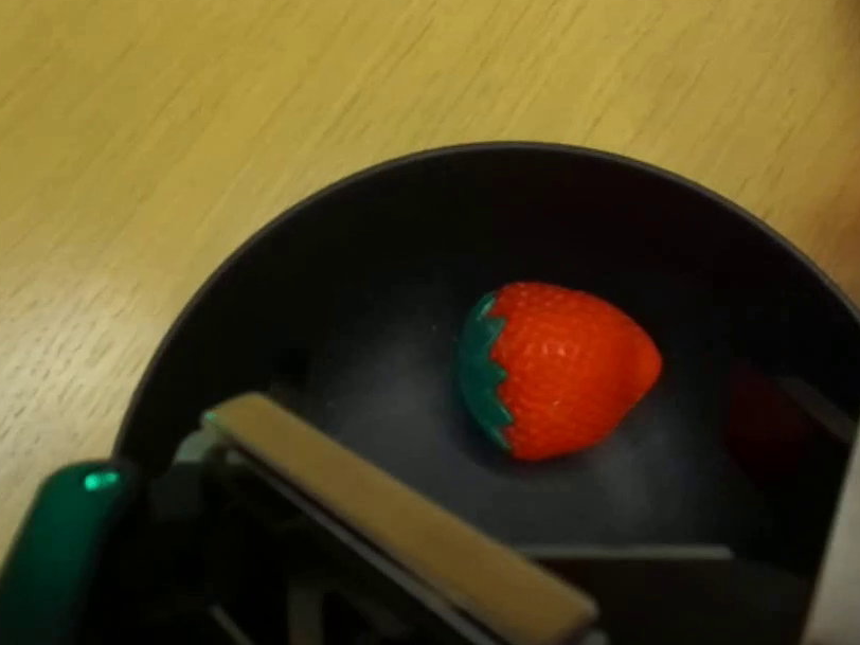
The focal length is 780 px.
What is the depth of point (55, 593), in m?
0.081
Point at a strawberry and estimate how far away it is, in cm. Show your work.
Pixel: (570, 370)
Endpoints: (478, 301), (614, 428)
Size in the image = sqrt((614 - 478)^2 + (428 - 301)^2) = 186 px
True size: about 4.7 cm
Depth = focal length * true size / size in the image = 780 * 4.7 / 186 = 19.7 cm
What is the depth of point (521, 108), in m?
0.244
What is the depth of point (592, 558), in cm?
9.2
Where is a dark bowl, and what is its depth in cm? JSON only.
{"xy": [542, 200], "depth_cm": 18.5}
